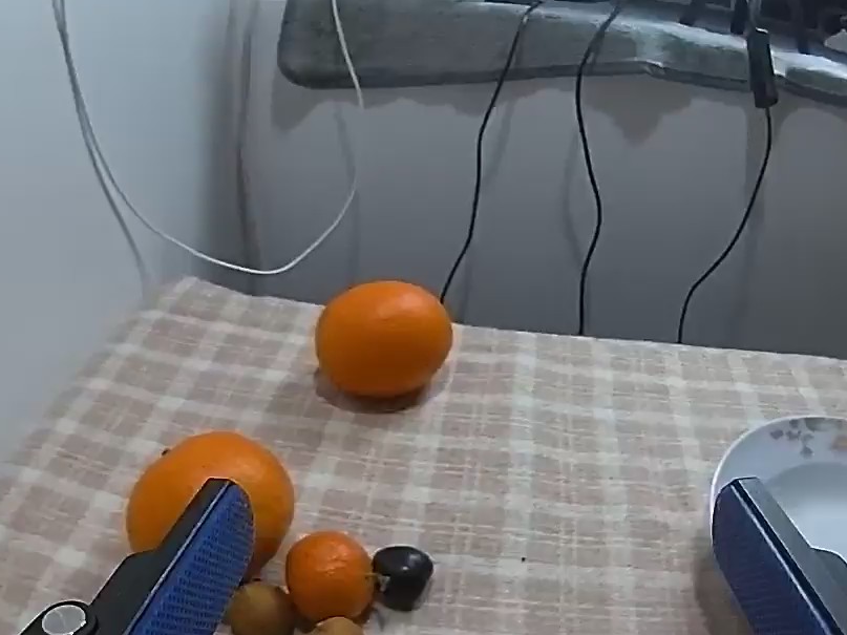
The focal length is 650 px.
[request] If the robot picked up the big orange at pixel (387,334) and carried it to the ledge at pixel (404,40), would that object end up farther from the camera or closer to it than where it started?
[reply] farther
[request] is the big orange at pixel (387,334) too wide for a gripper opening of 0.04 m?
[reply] yes
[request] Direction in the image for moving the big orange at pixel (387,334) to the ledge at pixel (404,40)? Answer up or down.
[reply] up
